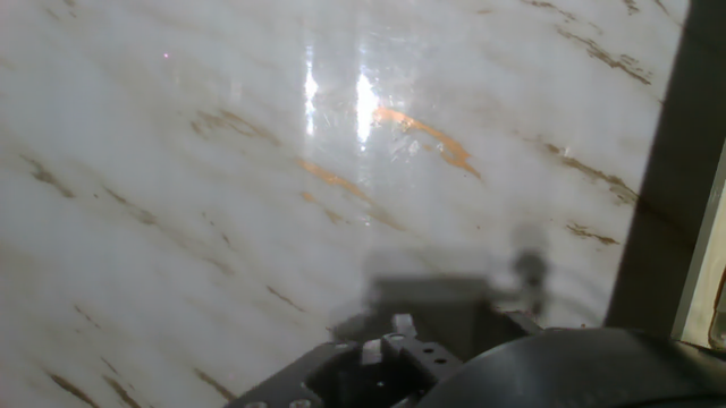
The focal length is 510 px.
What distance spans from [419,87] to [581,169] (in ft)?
0.494

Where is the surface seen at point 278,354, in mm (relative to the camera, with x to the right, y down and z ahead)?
(-77, 125, 434)

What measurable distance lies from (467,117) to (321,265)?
17.4cm

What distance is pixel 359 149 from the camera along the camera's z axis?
1.400 ft

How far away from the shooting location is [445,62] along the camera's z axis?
1.389ft

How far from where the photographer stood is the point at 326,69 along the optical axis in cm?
42.4

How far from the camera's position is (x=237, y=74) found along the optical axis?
16.69 inches

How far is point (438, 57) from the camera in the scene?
1.388 feet

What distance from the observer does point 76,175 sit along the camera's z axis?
42.7 cm

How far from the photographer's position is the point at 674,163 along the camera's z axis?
1.401ft

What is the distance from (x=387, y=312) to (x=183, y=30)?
0.945 ft

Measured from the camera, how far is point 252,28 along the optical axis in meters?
0.422

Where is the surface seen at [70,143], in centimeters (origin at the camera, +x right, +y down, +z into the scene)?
(-24.7, -5.2, 42.6)

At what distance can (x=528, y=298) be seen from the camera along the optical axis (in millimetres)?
432

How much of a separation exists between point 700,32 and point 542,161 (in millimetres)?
166

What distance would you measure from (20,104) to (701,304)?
0.516 m

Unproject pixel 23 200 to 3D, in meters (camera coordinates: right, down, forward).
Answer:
(-0.288, -0.005, 0.428)

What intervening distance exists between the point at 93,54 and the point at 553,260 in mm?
416
